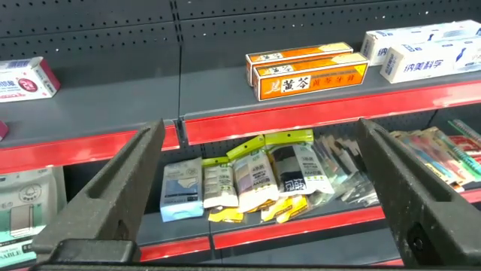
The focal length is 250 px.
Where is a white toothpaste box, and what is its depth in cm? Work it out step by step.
Pixel: (438, 59)
Edge pixels: (429, 42), (432, 77)
Span in pixels = sqrt((432 - 429)^2 + (77 - 42)^2) = 35 px
Physical span: about 6.0 cm
Distance from the camera = focal length * physical span / span in pixels = 250 * 6.0 / 35 = 42.9 cm
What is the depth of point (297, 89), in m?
0.426
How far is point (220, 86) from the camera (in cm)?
45.5
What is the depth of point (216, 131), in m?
0.415
